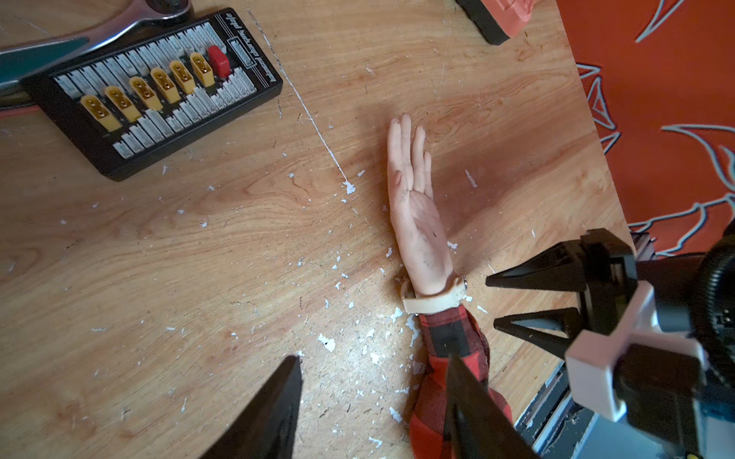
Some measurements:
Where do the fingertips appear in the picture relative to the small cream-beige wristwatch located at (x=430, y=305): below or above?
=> below
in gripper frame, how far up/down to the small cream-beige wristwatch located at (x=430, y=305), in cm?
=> 9.5 centimetres down
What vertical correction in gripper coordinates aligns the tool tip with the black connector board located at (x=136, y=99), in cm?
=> 7.8 centimetres up
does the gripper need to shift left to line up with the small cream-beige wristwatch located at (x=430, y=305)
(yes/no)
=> no
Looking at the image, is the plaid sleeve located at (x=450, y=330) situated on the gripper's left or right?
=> right
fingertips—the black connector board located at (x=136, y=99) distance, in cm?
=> 22.9 centimetres
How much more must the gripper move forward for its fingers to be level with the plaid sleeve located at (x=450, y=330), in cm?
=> 11.7 centimetres
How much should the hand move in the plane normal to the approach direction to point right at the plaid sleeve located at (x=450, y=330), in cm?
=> 7.7 centimetres right, then 11.4 centimetres down
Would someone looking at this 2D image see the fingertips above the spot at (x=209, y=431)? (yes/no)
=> yes
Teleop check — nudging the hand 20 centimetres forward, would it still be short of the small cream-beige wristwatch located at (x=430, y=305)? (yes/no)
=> no
